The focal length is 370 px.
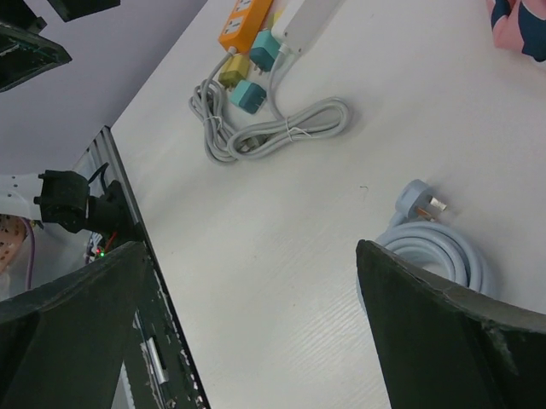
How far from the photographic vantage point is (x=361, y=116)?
1.468 ft

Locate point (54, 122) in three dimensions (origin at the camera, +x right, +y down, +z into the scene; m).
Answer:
(-0.505, -0.190, 0.819)

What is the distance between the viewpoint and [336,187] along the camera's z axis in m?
0.43

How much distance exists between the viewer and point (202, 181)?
58.3 centimetres

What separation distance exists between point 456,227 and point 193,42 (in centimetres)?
63.4

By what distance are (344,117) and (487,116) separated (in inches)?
5.58

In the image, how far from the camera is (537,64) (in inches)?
12.89

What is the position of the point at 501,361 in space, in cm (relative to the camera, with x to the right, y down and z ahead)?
(3.9, 2.7, 6.5)

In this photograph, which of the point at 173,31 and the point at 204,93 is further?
the point at 173,31

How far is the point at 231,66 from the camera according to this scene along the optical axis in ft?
1.93

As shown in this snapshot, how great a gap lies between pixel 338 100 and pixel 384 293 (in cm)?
35.5

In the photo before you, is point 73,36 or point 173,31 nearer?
point 73,36

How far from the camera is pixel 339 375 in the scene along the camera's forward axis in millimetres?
360

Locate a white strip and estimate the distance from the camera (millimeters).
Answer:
(306, 21), 523 millimeters

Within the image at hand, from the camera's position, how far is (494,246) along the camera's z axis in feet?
1.06

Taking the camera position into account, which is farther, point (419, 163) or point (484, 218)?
point (419, 163)

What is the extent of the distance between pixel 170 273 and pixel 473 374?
1.720 ft

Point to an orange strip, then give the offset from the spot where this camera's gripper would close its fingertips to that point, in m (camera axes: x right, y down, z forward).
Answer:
(244,24), offset (-0.036, -0.304, 0.433)

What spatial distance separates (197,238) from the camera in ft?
1.78
